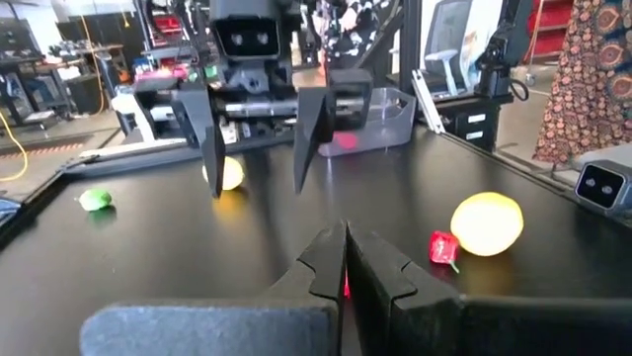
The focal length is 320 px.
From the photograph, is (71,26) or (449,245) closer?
(449,245)

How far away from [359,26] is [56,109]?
492.2cm

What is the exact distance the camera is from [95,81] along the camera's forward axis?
4.243 meters

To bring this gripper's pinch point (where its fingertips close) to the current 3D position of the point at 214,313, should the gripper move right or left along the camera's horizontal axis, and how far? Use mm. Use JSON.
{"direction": "left", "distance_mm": 21}

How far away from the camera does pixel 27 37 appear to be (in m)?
3.759

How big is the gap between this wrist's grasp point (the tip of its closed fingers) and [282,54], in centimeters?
18.6

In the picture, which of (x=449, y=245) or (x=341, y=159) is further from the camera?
(x=341, y=159)

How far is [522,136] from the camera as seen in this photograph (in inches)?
104.73

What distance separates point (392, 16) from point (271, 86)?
487mm

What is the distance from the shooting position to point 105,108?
443.9 centimetres

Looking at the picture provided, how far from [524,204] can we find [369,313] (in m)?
0.397

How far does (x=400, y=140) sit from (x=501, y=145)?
93.48 inches

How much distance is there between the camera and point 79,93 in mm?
4190

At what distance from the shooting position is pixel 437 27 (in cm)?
232.9

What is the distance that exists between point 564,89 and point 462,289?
82.57 inches

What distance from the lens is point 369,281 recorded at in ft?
0.243

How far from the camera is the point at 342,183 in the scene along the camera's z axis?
0.484 meters

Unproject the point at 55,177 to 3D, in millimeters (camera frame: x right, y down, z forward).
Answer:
(-479, -6, 578)

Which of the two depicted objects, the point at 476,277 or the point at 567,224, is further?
the point at 567,224

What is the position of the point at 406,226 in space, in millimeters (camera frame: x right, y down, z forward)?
(102, 53, 371)

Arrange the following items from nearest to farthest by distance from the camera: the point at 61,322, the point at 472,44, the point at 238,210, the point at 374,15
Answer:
the point at 61,322 → the point at 238,210 → the point at 374,15 → the point at 472,44

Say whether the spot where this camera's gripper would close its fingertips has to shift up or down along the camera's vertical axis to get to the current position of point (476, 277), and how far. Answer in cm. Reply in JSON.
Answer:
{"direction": "down", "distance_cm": 7.0}

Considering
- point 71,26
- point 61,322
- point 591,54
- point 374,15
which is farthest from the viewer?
point 71,26

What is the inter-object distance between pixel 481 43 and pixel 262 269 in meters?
2.494

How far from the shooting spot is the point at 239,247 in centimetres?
36.7

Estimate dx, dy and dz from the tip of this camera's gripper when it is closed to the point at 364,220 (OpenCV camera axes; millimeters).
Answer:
(47, 29, 282)

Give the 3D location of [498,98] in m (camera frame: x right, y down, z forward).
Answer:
(0.432, -0.198, 0.763)
